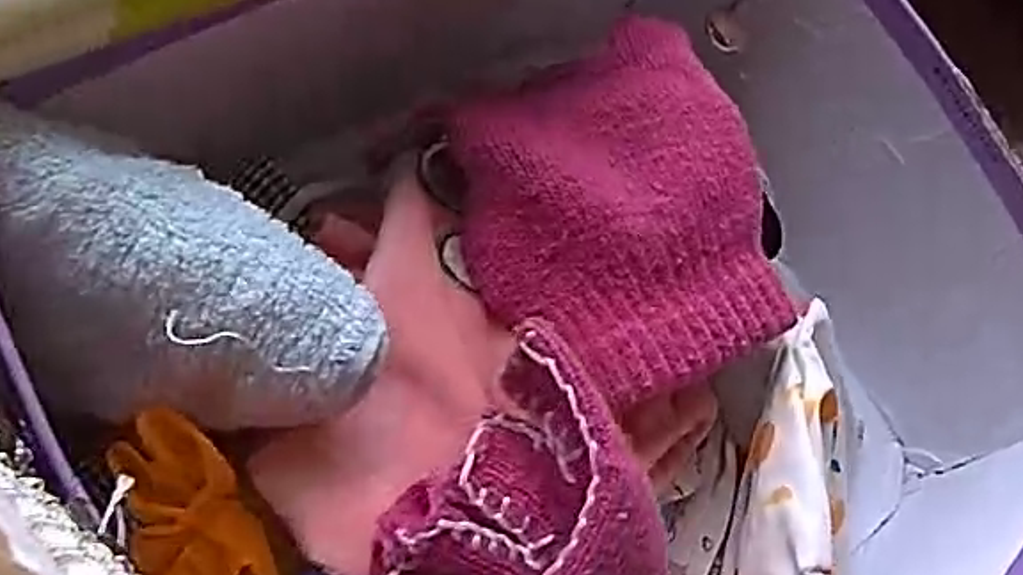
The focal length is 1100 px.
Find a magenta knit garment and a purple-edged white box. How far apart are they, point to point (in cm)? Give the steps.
Magenta knit garment: at (620, 240), depth ≈ 29.6 cm
Purple-edged white box: at (1011, 293), depth ≈ 38.8 cm
Difference across the image ≈ 15.3 cm
Depth difference = 38.8 - 29.6 = 9.2 cm
Total distance = sqrt(difference across the image^2 + depth difference^2) = sqrt(15.3^2 + 9.2^2) = 17.9 cm
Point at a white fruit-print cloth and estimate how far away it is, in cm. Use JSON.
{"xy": [789, 524], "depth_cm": 28.5}
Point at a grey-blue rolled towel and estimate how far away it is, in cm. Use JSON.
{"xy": [176, 275], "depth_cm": 21.3}
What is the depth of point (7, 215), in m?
0.20
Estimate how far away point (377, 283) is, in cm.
27.6
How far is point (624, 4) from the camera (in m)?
0.43
